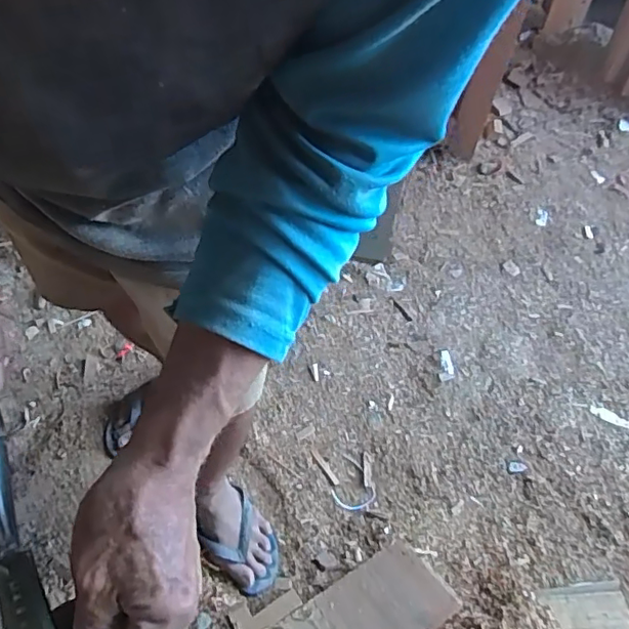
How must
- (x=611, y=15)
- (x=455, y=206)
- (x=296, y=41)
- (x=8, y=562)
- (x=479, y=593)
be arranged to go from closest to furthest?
(x=296, y=41)
(x=8, y=562)
(x=479, y=593)
(x=455, y=206)
(x=611, y=15)

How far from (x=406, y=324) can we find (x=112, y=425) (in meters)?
0.65

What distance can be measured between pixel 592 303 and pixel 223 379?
126.2cm

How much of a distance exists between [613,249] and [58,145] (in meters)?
1.44

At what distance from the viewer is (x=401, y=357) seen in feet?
4.08

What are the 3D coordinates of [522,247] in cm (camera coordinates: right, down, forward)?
(49.2, -16.0, 143.5)

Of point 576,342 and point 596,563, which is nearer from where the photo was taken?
point 596,563

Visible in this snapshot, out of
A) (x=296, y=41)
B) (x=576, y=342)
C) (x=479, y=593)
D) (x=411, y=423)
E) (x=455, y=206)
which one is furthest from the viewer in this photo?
(x=455, y=206)

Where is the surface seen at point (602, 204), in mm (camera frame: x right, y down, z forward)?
(721, -278, 1538)

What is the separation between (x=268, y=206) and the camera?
310mm

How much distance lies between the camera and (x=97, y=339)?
3.841ft

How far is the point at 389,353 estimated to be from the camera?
1247mm

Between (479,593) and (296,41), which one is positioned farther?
(479,593)

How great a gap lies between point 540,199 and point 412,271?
415 mm

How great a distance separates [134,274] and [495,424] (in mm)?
885

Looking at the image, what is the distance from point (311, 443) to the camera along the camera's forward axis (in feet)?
3.67

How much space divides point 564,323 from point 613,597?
561mm

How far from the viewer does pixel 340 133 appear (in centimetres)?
29.9

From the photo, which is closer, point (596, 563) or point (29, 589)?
point (29, 589)

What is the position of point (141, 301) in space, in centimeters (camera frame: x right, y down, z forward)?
(-16.5, -1.2, 53.6)

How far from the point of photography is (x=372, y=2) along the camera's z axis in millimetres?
228

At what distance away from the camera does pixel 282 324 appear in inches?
12.57

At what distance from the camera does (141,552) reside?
11.36 inches
